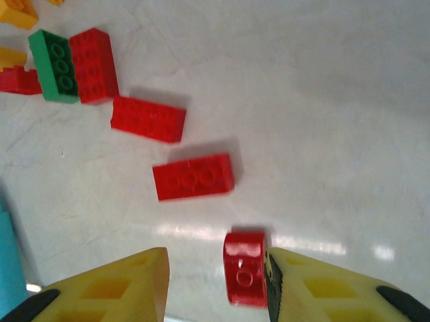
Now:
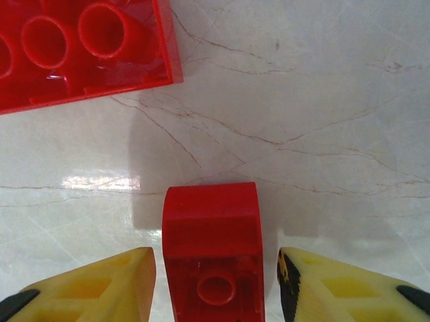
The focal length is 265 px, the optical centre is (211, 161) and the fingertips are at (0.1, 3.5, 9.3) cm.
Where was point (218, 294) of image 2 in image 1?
[245, 281]
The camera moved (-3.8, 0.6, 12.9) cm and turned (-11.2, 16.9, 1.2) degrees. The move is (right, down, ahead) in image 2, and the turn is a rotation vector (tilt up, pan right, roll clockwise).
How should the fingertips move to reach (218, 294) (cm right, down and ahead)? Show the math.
Match in image 1: (245, 281)
Lens distortion: small
Without the rotation = (245, 281) rotated by (11.2, -16.9, -1.2) degrees = (168, 223)
Disparity in y = 223 - 294 = -71 px
Pixels from centre = 223 - 161 = 62 px
Depth = (focal length * move down - pixels from centre * move ahead) / disparity = (265 * 0.6 - 62 * 12.9) / (-71) = (159 - 799.8) / (-71) = -640.8 / (-71) = 9.0 cm
Right of the camera = (x - centre x) * depth / focal length = (218 - 211) * 9.0 / 265 = 0.2 cm
Down from the camera = (y - centre y) * depth / focal length = (294 - 161) * 9.0 / 265 = 4.5 cm
Offset = (right, down, depth) - fingertips = (0.2, 4.5, 9.0) - (0.1, 3.5, 9.3) = (0.1, 1.0, -0.3) cm
Is that point where the fingertips would close? yes
